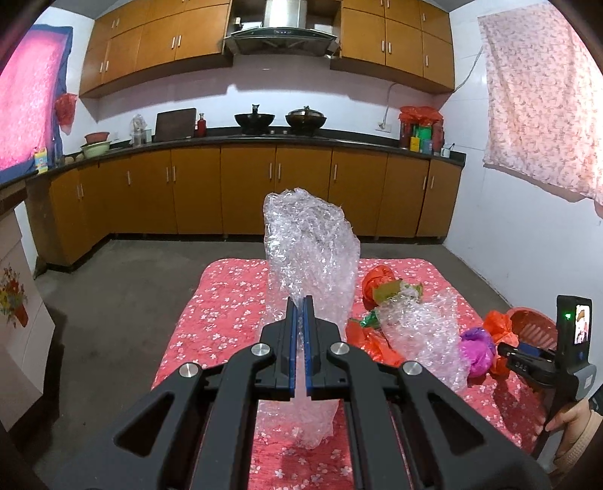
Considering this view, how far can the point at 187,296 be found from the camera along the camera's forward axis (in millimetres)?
1142

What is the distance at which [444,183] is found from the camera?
1599 millimetres

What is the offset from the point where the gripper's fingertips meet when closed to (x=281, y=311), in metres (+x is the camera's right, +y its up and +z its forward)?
(-0.010, 0.000, -0.014)

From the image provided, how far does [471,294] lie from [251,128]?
194.9 centimetres

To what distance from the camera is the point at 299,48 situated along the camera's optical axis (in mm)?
1414

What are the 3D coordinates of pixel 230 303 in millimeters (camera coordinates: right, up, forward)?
(-122, -101, 379)

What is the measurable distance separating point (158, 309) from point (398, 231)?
1.763m

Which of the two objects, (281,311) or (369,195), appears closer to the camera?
(281,311)

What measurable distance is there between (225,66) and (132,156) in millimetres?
1111

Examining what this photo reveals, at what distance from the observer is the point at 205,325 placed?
0.323 metres

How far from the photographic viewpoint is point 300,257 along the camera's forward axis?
130 mm

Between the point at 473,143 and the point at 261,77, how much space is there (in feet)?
6.161

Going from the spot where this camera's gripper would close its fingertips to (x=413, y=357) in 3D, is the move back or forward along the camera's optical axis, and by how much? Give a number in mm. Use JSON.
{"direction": "forward", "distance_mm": 70}

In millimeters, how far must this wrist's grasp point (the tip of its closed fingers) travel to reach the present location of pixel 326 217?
61

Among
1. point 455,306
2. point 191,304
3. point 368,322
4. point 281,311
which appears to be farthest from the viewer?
point 191,304

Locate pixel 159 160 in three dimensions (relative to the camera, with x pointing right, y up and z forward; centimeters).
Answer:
(-102.1, 60.8, 137.4)

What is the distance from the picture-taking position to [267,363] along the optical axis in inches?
2.83

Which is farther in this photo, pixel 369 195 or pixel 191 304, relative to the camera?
pixel 369 195

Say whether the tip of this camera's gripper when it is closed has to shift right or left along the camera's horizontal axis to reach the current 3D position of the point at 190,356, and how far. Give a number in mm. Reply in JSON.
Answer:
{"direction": "left", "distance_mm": 150}

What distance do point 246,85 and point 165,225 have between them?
1.386 metres

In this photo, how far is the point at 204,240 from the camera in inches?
68.70

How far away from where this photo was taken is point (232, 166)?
57.68 inches

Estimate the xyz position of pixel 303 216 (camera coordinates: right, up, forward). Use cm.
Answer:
(0.2, 1.8, 15.0)

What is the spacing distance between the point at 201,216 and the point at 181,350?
148.2 centimetres

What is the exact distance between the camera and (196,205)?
1558 millimetres

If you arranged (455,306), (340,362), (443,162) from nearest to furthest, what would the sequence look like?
(340,362) < (455,306) < (443,162)
